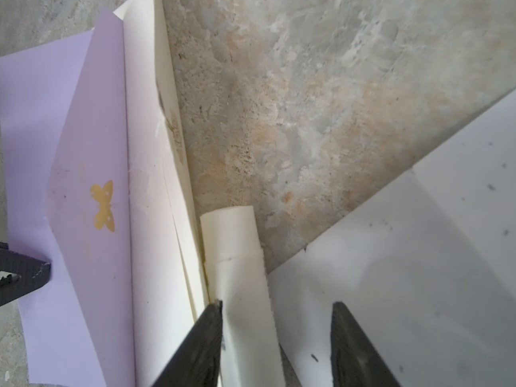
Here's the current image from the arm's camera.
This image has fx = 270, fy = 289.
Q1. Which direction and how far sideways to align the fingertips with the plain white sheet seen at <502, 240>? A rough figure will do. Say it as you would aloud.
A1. Right three inches.

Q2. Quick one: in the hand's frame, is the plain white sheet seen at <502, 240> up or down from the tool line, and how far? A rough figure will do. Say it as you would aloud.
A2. Up one inch.

